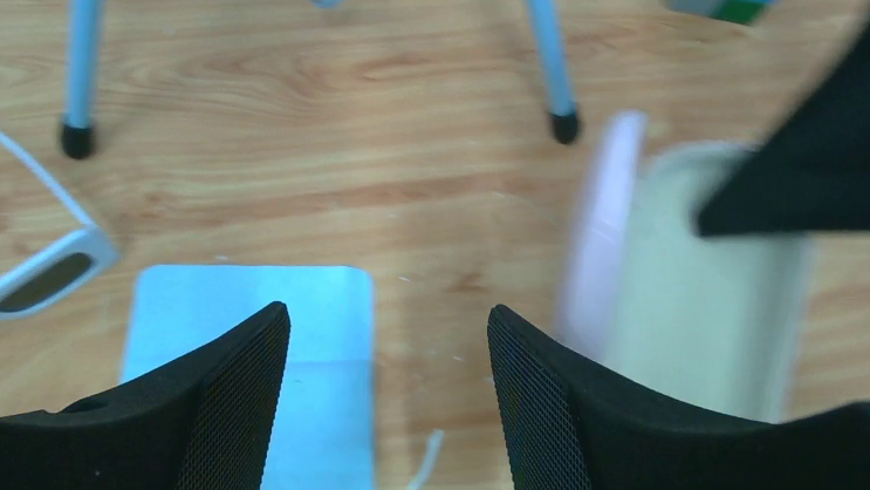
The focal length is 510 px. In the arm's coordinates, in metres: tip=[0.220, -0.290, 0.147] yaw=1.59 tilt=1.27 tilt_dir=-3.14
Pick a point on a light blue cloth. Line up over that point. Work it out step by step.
Light blue cloth: pixel (194, 299)
Where the gripper would land: (371, 384)
Gap right in the image: about -0.102 m
Gap up in the image: about 0.043 m
Image right, in the arm's axes = (cos(yaw), sin(yaw)) = (cos(1.59), sin(1.59)) = (-0.019, 1.000)
Image up, in the arm's axes = (-sin(yaw), cos(yaw)) = (-1.000, -0.019)
Move = gap right * image right + gap up * image up = -0.102 * (-0.019, 1.000) + 0.043 * (-1.000, -0.019) = (-0.041, -0.103) m
Target = tip + move = (0.220, -0.290) + (-0.041, -0.103) = (0.179, -0.393) m
Length of the move = sqrt((-0.041)^2 + (-0.103)^2) = 0.111 m
Already lined up (within 0.02 m)? 0.111 >= 0.02, so no
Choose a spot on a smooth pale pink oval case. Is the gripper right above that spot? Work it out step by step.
Smooth pale pink oval case: pixel (680, 303)
Where the gripper would land: (371, 384)
Gap right in the image: about 0.118 m
Gap up in the image: about 0.020 m
Image right, in the arm's axes = (cos(yaw), sin(yaw)) = (cos(1.59), sin(1.59)) = (-0.019, 1.000)
Image up, in the arm's axes = (-sin(yaw), cos(yaw)) = (-1.000, -0.019)
Move = gap right * image right + gap up * image up = 0.118 * (-0.019, 1.000) + 0.020 * (-1.000, -0.019) = (-0.022, 0.118) m
Target = tip + move = (0.220, -0.290) + (-0.022, 0.118) = (0.198, -0.172) m
Length of the move = sqrt((-0.022)^2 + 0.118^2) = 0.120 m
Lined up (within 0.02 m)? 0.120 >= 0.02, so no
